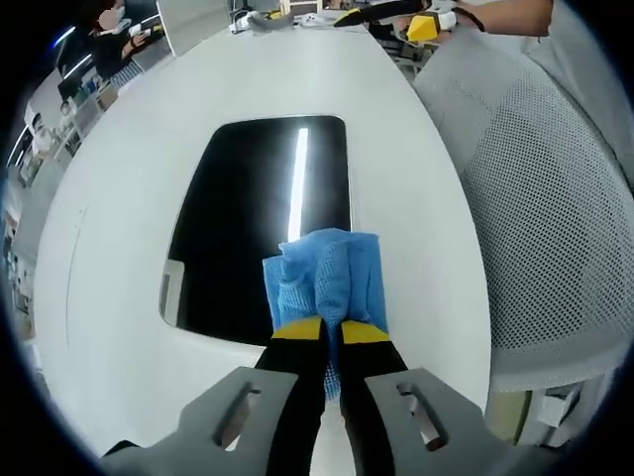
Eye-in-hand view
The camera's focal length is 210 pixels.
Relative to the camera, the spot at pixel (452, 356) sits at a depth of 11.8 centimetres.
The range from the camera to the spot at pixel (413, 162) is 18.9 centimetres.
The camera depth at the spot at pixel (439, 113) is 22.1 centimetres.
The spot at pixel (331, 382) sits 9.5 centimetres from the camera.
Looking at the spot at pixel (430, 263) and the spot at pixel (334, 310), what sits nearer the lens is the spot at pixel (334, 310).
The actual distance between the spot at pixel (430, 263) and the spot at pixel (452, 269) is close to 2.1 centimetres.
